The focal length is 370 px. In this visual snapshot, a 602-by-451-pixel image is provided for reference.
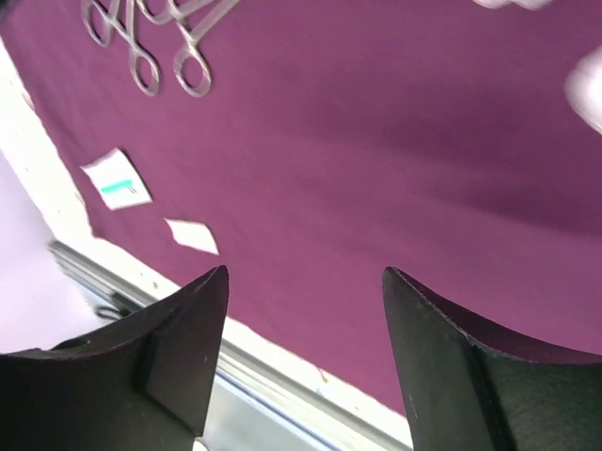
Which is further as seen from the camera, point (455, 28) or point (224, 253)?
point (224, 253)

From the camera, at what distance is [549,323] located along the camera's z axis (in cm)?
17.4

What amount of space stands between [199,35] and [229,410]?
1.783ft

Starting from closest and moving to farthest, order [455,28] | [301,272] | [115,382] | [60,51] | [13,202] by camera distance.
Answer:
[115,382]
[455,28]
[301,272]
[60,51]
[13,202]

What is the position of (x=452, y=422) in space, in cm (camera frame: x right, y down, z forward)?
(3.1, 4.1, 7.9)

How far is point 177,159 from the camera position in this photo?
27.7 centimetres

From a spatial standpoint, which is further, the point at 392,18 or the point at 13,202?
the point at 13,202

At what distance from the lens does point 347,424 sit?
0.369m

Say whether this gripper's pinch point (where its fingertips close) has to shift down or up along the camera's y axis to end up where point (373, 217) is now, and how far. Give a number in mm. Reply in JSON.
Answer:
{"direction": "up", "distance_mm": 25}

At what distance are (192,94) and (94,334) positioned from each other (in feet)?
0.601

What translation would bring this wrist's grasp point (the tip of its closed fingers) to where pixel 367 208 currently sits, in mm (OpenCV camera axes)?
(33, -30, 50)

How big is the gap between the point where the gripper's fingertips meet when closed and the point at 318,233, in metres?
0.085

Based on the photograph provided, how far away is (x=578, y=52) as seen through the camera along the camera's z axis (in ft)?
0.379

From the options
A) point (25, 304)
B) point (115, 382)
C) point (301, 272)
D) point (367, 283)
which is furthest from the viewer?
point (25, 304)

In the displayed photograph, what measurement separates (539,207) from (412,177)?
54 millimetres

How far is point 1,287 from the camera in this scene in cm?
62.8

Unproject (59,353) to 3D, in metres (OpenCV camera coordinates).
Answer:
(-0.042, 0.021, 0.062)

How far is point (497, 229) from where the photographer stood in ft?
0.536

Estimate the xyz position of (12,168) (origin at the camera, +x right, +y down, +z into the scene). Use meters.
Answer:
(-0.446, -0.095, 0.551)

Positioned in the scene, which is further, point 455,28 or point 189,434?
point 455,28

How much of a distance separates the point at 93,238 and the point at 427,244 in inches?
18.34

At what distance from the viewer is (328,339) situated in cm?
29.4

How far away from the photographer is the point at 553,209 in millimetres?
145

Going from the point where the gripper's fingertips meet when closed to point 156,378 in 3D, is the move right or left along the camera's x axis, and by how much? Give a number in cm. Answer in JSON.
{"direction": "left", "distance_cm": 3.1}

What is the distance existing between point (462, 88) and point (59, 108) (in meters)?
0.357

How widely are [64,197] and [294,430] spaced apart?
425 millimetres

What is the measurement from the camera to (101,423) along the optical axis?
62 millimetres
